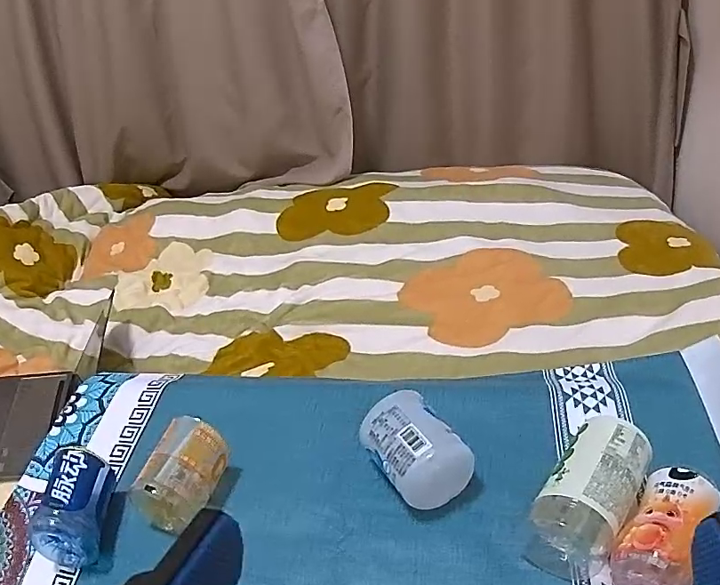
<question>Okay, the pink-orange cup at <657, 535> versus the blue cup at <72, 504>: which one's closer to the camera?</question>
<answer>the pink-orange cup</answer>
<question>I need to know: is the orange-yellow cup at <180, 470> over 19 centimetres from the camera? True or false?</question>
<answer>true</answer>
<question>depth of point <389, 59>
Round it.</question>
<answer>142 centimetres</answer>
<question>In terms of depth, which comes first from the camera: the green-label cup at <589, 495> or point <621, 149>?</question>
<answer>the green-label cup at <589, 495></answer>
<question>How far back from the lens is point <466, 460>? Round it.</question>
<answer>37 centimetres</answer>
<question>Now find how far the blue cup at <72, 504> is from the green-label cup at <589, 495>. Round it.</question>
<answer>39 centimetres</answer>
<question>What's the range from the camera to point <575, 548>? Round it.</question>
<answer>31 centimetres</answer>
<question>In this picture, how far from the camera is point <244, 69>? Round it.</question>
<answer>139 centimetres</answer>
